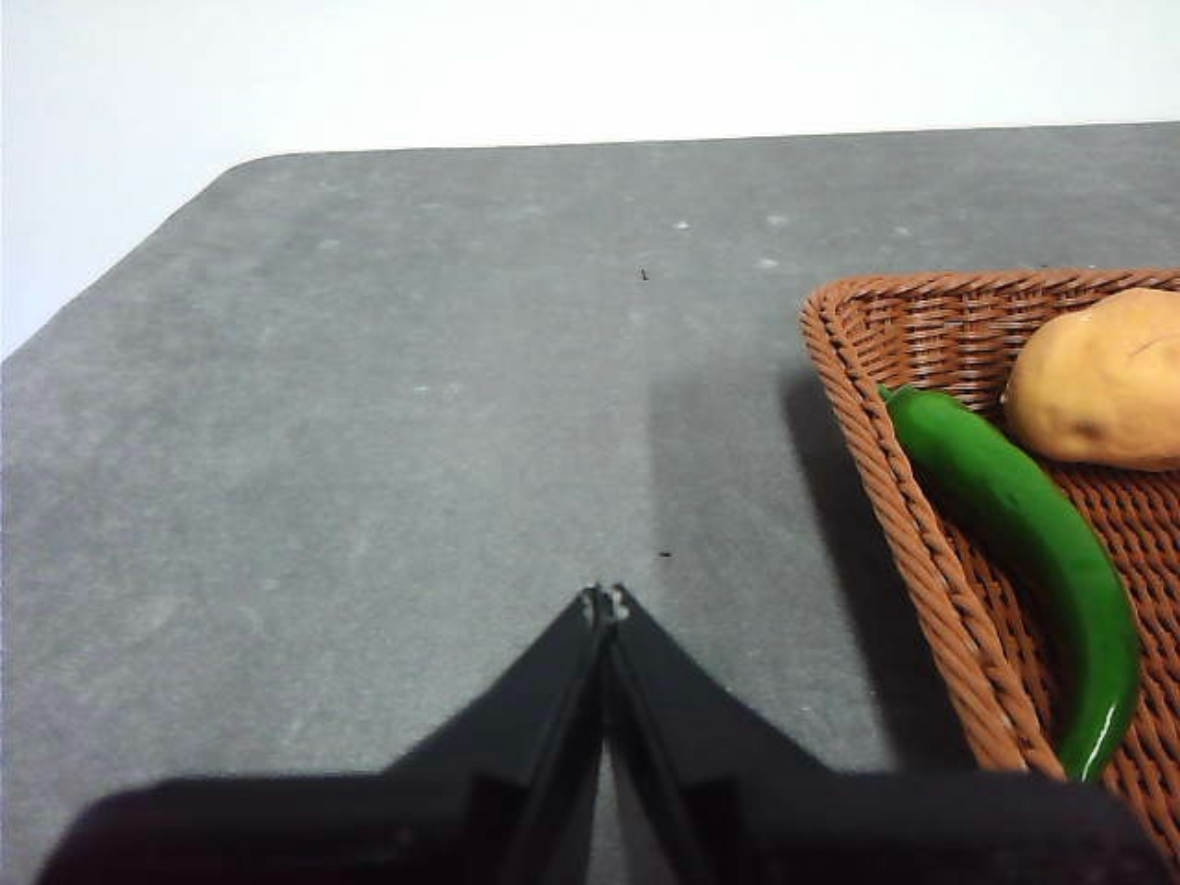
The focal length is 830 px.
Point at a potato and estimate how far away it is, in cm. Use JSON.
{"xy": [1107, 378], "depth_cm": 28.2}
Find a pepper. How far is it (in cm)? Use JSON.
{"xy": [1026, 546], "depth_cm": 25.5}
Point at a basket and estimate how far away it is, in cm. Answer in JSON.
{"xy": [922, 554], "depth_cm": 21.3}
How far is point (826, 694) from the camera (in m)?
0.252
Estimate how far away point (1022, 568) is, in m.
0.258
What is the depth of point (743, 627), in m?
0.275
